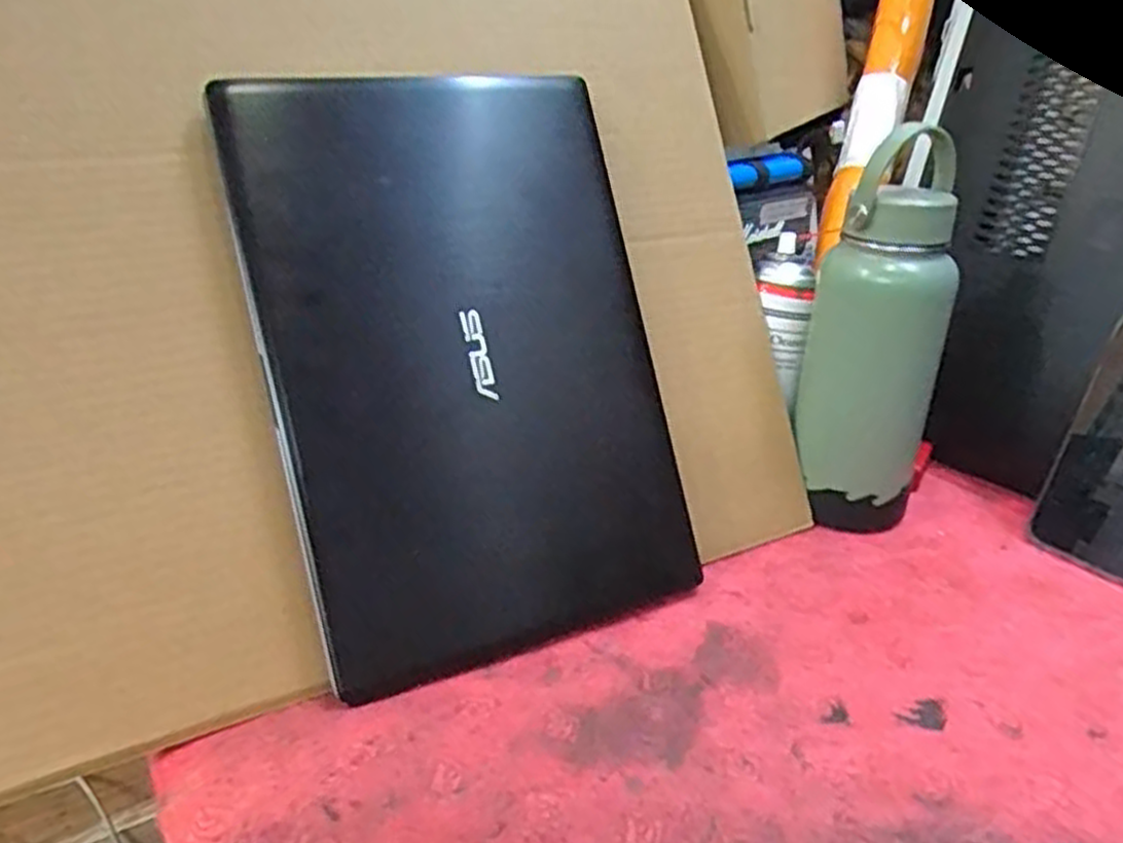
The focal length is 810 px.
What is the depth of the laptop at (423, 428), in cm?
46.8
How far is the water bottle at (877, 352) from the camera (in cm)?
56.2
